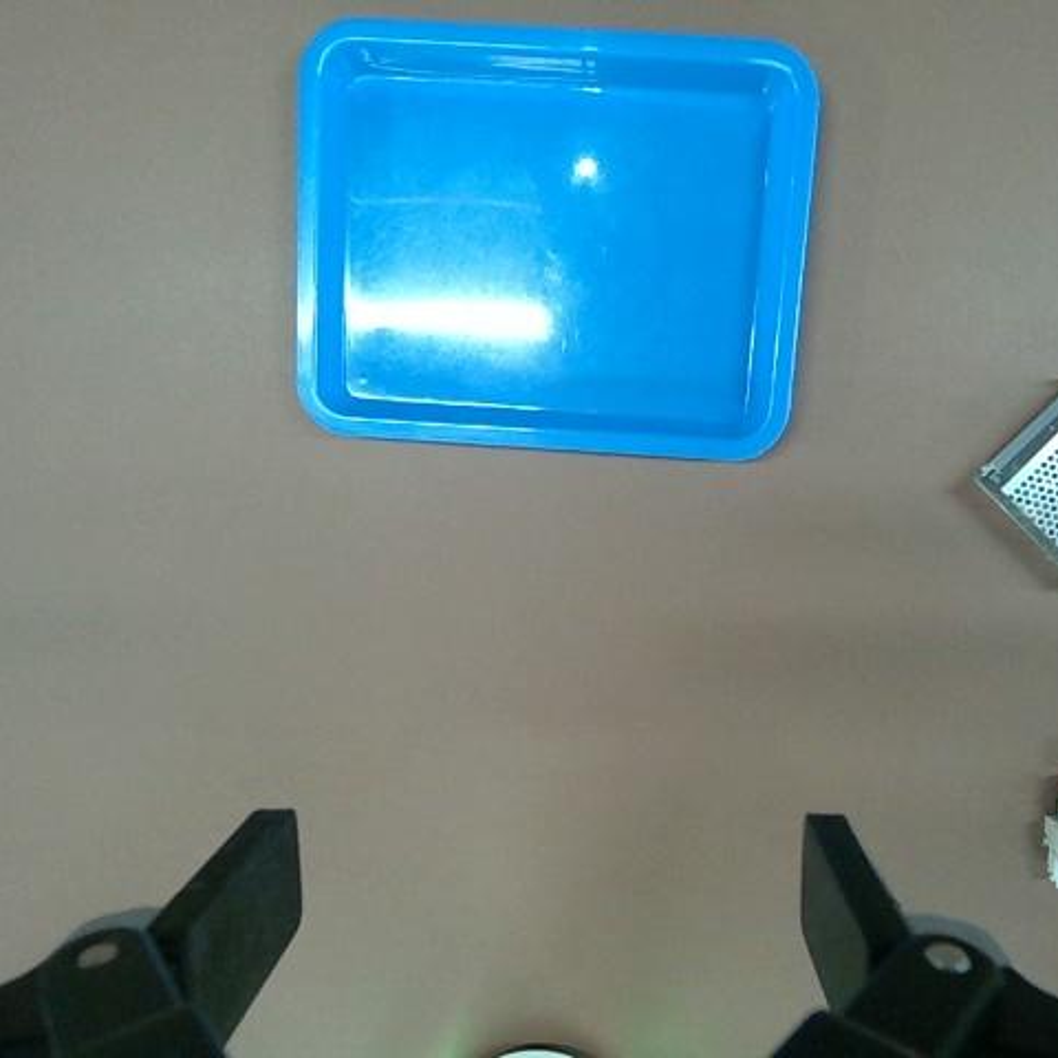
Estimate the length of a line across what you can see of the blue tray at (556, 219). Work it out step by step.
True size ≈ 33.0 cm
Edge pixels: (300, 223), (804, 254)
Size in the image = √((804 − 300)² + (254 − 223)²) = 505 px
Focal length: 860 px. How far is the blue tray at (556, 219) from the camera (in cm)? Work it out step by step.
Depth = focal length × true size ÷ size in the image = 860 × 33.0 ÷ 505 = 56.2 cm
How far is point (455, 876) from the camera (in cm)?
66.1
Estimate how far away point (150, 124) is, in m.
0.574
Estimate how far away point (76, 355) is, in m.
0.601
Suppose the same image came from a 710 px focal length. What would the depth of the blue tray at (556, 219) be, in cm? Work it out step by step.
Depth = focal length × true size ÷ size in the image = 710 × 33.0 ÷ 505 = 46.4 cm
